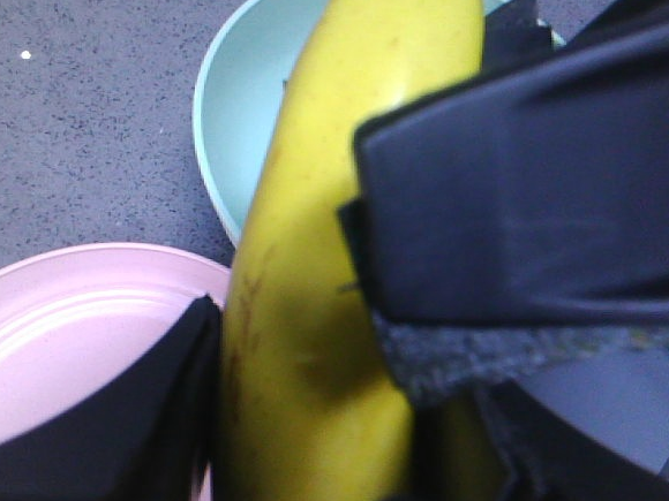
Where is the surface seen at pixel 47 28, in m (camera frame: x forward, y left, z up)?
(0.340, 0.175, 0.136)

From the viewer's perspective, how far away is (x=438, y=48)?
97 millimetres

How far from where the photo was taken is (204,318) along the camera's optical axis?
0.109m

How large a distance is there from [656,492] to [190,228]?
0.881 feet

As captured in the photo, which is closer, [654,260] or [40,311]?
[654,260]

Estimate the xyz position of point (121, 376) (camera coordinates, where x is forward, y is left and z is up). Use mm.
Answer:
(88, 33, -19)

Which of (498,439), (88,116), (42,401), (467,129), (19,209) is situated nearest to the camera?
(467,129)

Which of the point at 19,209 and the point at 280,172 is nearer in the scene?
the point at 280,172

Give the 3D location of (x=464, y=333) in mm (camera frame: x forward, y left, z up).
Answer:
(68, -15, -10)

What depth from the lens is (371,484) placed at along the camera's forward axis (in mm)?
99

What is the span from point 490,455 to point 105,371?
22.9 cm

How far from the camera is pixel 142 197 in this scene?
1.011ft

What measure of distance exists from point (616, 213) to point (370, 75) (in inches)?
1.91

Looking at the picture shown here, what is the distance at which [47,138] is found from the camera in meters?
0.311

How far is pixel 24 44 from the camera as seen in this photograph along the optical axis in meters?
0.332

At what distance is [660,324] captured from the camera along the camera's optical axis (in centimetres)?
6.2

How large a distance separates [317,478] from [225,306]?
0.034m

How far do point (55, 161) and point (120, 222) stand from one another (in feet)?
0.169

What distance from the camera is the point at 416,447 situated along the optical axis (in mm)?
107

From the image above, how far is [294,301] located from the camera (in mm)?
93

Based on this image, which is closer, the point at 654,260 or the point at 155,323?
the point at 654,260

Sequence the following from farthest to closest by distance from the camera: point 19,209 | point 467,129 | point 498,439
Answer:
point 19,209 > point 498,439 > point 467,129
